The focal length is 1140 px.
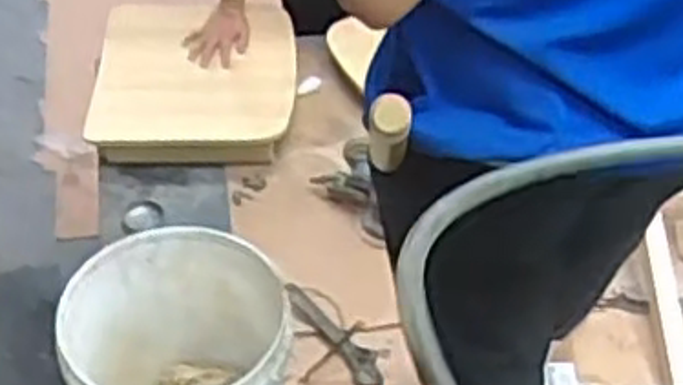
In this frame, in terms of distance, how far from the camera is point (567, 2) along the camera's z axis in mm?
931

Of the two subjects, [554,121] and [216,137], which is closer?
[554,121]

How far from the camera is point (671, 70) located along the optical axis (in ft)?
3.276

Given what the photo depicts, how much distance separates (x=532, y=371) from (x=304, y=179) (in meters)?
0.981

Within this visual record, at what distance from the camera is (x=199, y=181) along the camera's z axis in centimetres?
223.9

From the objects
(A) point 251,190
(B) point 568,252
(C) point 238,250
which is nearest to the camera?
(B) point 568,252

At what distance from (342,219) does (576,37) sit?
3.909 ft

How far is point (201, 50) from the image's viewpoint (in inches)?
95.26

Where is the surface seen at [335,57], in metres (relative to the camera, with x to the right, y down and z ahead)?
(-0.014, -0.277, 2.357)

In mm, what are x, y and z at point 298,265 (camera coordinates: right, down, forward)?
(-76, 130, 2018)

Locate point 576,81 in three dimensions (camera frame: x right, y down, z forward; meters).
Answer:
(0.199, -0.094, 0.985)

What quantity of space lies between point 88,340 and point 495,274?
28.63 inches

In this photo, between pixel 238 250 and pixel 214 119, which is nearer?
pixel 238 250

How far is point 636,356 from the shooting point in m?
1.914

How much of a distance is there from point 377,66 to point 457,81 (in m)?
0.085

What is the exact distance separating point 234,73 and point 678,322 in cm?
105.1

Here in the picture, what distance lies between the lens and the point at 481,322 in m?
1.260

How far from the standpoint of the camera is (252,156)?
224.2 cm

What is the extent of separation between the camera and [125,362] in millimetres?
1736

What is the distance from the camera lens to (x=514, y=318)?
1281 mm

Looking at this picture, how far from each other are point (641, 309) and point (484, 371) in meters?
0.735

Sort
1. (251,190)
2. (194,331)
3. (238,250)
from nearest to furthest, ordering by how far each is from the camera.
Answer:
(238,250), (194,331), (251,190)

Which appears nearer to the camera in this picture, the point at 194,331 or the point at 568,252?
the point at 568,252
